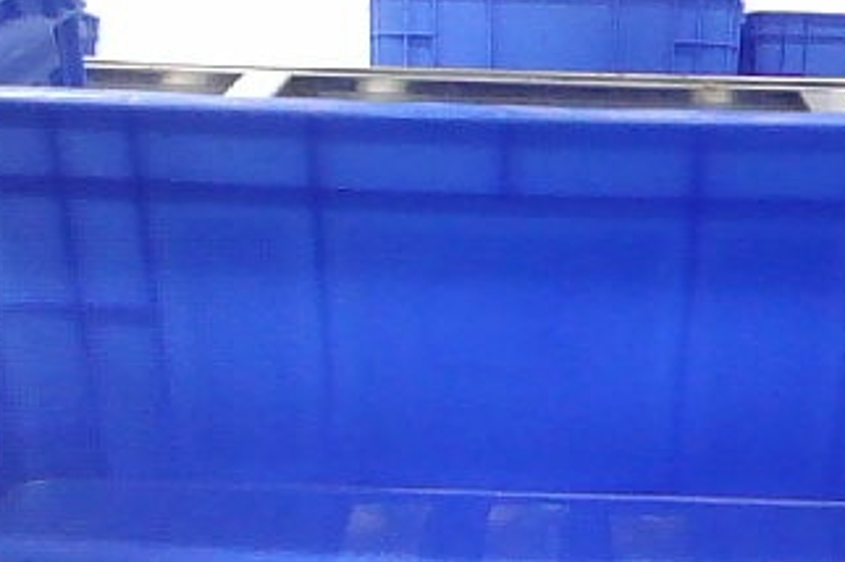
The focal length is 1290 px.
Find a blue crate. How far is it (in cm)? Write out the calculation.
Location: (447, 14)
Edge pixels: (375, 12), (742, 23)
Apparent span = sqrt((742 - 375)**2 + (23 - 12)**2) = 367 px
Physical span ~ 38.0 cm
Depth = focal length * physical span / apparent span = 1290 * 38.0 / 367 = 133.6 cm
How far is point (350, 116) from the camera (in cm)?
45.7
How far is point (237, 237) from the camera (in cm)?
47.9
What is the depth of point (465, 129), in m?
0.46
